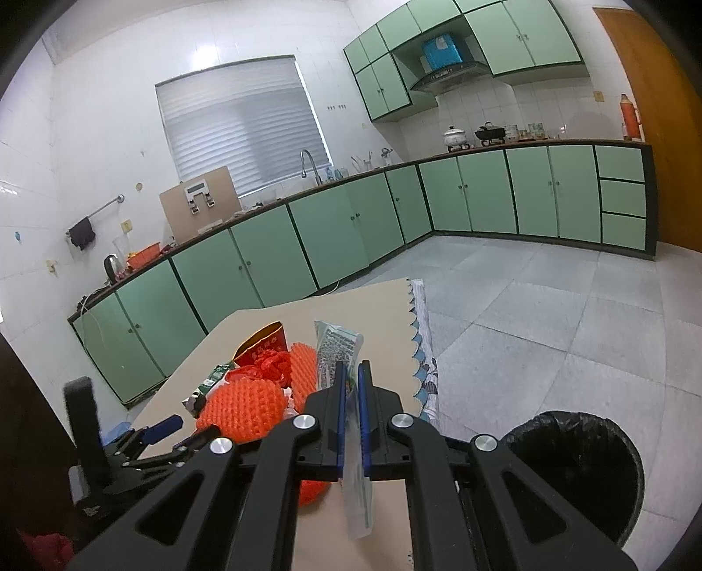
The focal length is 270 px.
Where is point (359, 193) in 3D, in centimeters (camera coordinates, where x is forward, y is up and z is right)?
(202.5, 83.4, 6.1)

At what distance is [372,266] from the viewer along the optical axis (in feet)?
7.329

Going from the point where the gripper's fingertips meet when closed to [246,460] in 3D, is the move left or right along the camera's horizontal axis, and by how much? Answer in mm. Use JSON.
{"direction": "left", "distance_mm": 34}

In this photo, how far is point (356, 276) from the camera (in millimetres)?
2159

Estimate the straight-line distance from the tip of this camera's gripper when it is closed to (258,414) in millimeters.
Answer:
139

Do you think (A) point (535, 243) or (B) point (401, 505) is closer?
(B) point (401, 505)

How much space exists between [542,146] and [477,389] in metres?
1.682

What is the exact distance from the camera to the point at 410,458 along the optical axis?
68 millimetres

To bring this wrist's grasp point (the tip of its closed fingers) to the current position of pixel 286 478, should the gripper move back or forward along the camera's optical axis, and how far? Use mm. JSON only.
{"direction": "back", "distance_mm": 73}

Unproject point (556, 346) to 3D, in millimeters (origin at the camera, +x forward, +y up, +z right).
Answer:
(829, -187, 810)

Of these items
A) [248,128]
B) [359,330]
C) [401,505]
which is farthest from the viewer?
[248,128]

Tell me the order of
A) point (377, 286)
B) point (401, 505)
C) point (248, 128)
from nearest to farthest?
point (401, 505) → point (377, 286) → point (248, 128)

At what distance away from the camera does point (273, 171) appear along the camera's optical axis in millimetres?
2120

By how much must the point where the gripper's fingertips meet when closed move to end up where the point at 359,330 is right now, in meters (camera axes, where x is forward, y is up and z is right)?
(0.329, -0.017, 0.012)

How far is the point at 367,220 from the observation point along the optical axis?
2114 mm

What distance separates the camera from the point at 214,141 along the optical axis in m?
1.784

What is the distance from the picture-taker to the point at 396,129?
2733 millimetres

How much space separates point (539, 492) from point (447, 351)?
1.100 m

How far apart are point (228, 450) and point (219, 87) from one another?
9.095 feet

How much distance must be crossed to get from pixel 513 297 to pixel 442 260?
2.606 ft

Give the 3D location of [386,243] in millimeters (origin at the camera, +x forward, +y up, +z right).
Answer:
(2261, 472, 298)

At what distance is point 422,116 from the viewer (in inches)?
96.16

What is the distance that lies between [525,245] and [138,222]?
300.8 cm

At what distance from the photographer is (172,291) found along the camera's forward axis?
4.676 ft

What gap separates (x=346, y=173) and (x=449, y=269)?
1.473m

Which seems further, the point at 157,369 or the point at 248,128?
the point at 248,128

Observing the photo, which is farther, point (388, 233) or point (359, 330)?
point (388, 233)
